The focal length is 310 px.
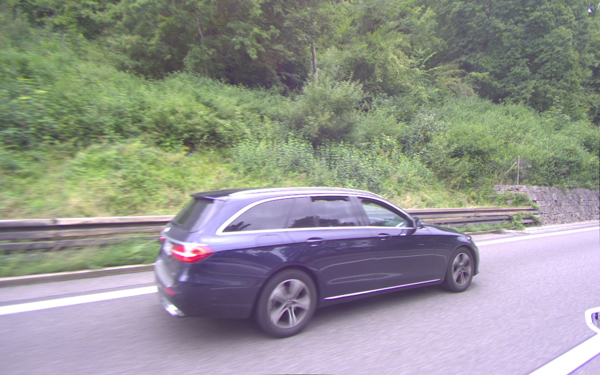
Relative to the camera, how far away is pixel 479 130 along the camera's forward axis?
15.0 meters

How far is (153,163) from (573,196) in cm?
2029

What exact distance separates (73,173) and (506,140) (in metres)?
17.5

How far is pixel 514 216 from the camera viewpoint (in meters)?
12.6

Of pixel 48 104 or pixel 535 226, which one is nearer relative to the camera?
pixel 48 104

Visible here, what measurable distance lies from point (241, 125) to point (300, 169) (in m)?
2.80

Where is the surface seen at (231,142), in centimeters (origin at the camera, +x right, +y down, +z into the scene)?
(-263, -168, 1149)

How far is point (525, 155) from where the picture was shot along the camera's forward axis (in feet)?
47.7

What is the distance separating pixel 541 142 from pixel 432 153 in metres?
6.13

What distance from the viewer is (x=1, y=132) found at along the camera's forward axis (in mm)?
7670

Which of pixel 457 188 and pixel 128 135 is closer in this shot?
pixel 128 135

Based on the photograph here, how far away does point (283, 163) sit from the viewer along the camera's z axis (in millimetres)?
11171

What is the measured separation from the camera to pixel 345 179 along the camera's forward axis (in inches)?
445

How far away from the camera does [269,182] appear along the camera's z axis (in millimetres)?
9977

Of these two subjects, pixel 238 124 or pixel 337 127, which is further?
pixel 337 127

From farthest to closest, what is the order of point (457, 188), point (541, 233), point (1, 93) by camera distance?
1. point (457, 188)
2. point (541, 233)
3. point (1, 93)

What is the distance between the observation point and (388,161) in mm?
12944

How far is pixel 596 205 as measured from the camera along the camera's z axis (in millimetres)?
17992

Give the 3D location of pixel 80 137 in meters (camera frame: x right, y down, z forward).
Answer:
(-6.45, -1.46, 8.93)

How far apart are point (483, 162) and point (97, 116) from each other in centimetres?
1579

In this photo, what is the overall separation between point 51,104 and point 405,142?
14.8m

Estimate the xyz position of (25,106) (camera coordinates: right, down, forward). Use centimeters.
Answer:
(-744, -214, 826)

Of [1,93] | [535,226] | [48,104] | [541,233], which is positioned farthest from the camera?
[535,226]
